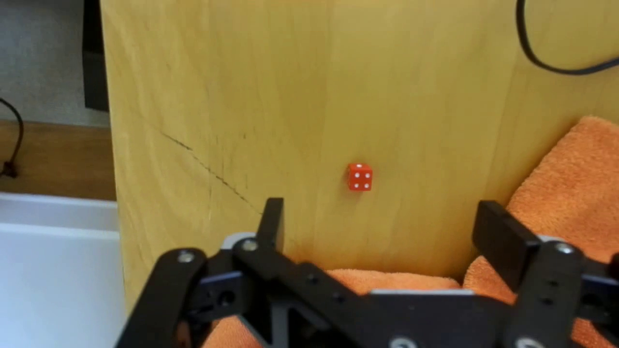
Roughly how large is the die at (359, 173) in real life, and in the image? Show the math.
True size ≈ 2.0 cm
Endpoints: (359, 163), (359, 191)
Apparent size = 191 − 163 = 28 px
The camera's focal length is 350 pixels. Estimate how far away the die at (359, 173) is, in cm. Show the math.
Depth = focal length × true size ÷ apparent size = 350 × 2.0 ÷ 28 = 25.0 cm
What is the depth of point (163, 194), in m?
0.258
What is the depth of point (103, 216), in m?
1.000
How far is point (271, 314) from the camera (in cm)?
9.8
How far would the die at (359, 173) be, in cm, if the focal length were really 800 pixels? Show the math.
Depth = focal length × true size ÷ apparent size = 800 × 2.0 ÷ 28 = 57.1 cm
